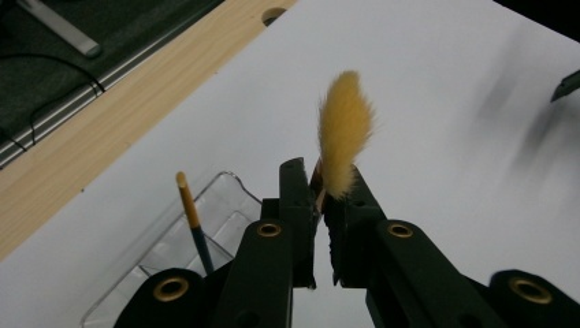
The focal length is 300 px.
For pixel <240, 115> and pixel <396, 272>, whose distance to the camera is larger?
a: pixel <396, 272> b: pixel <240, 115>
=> b
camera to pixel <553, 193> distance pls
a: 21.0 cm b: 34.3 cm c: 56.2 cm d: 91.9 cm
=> b
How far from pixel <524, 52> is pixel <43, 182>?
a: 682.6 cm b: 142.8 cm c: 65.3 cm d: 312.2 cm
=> c
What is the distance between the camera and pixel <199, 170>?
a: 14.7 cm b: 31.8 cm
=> b
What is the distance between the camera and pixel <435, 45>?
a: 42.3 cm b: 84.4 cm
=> a
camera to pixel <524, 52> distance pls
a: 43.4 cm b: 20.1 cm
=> a
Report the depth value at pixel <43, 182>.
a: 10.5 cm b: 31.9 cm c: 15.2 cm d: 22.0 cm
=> b
